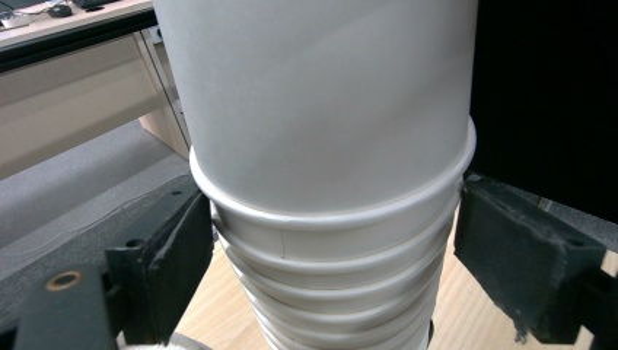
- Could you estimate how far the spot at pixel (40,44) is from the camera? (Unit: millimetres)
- About 687 millimetres
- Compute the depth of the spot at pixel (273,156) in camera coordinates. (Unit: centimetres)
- About 6.0 centimetres
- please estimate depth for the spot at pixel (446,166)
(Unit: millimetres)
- About 70 millimetres
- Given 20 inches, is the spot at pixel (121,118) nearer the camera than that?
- No
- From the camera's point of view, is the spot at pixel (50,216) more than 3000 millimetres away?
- No
